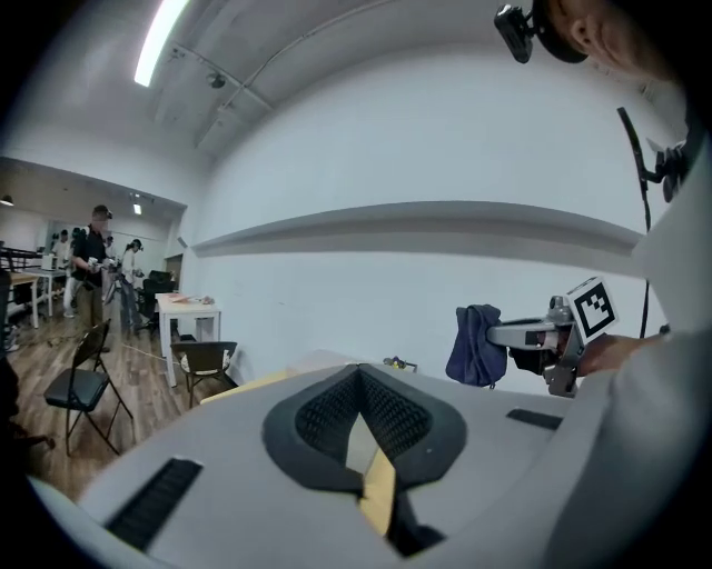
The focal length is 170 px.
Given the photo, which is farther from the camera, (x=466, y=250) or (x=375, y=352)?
(x=375, y=352)

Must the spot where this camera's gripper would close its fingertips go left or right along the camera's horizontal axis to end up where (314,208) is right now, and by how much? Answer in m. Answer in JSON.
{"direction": "left", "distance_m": 0.219}

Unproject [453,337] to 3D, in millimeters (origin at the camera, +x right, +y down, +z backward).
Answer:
(387, 213, -616)

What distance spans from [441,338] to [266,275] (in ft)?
3.757

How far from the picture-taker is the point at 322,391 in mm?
74

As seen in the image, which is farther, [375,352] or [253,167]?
[253,167]

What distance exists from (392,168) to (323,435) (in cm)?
79.0

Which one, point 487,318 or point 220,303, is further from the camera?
point 220,303

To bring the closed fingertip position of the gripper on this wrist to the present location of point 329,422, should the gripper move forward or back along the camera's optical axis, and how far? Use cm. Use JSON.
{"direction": "back", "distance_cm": 3.6}

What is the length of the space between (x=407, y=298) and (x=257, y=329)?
3.584 ft

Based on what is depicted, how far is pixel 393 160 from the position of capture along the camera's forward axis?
60.5 centimetres

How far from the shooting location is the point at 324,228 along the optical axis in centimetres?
91.5

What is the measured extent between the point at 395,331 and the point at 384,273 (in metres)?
0.264

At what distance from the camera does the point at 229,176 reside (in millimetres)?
1365

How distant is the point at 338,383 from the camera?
86 millimetres

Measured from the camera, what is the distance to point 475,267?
0.593 m

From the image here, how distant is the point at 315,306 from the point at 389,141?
2.966 feet

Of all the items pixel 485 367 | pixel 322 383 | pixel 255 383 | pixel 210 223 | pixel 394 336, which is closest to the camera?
pixel 322 383

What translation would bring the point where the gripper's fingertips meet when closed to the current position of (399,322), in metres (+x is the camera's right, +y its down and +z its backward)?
(0.175, 0.113, -0.604)

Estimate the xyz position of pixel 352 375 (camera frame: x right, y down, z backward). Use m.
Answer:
(-0.004, 0.056, -0.096)

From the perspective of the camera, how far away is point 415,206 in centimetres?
59.2

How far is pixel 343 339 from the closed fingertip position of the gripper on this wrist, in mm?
756

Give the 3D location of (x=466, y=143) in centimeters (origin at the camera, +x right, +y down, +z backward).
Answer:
(42.6, -55.5, -47.5)

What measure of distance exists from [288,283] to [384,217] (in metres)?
0.692

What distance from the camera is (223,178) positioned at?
146.0 centimetres

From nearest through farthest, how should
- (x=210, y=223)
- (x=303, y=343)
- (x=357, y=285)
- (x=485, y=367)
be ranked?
1. (x=485, y=367)
2. (x=357, y=285)
3. (x=303, y=343)
4. (x=210, y=223)

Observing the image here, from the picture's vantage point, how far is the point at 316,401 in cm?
6.9
